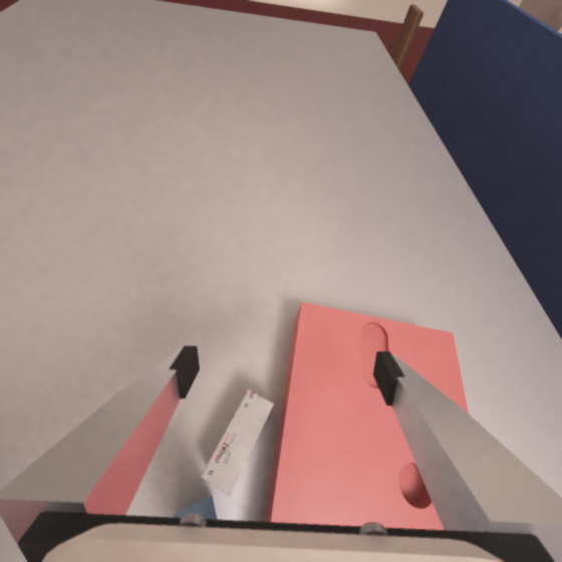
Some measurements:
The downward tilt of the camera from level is 59 degrees.
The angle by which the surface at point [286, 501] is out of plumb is 90 degrees.
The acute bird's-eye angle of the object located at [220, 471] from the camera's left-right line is 63 degrees.
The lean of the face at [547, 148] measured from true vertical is 0 degrees.
